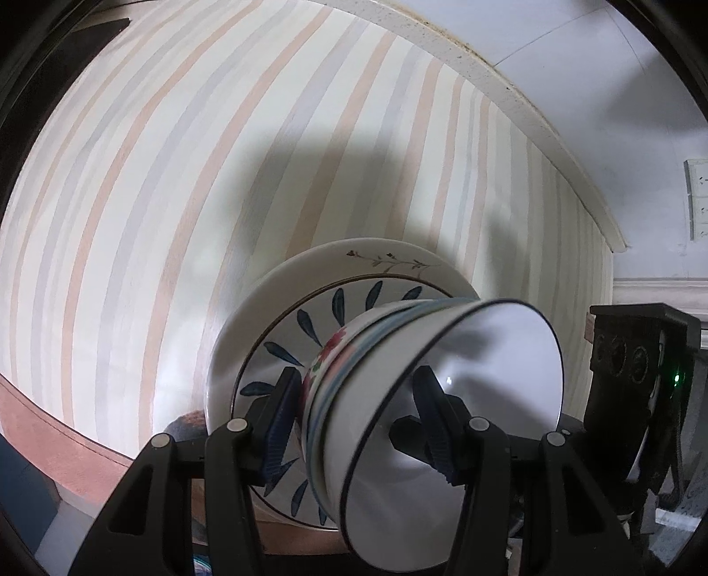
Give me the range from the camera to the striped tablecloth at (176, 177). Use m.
~0.142 m

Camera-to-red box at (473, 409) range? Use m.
I can't see the red box here.

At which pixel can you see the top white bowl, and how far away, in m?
(486, 377), 0.116 m

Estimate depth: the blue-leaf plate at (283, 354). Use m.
~0.142 m

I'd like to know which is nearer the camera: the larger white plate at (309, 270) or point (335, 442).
point (335, 442)

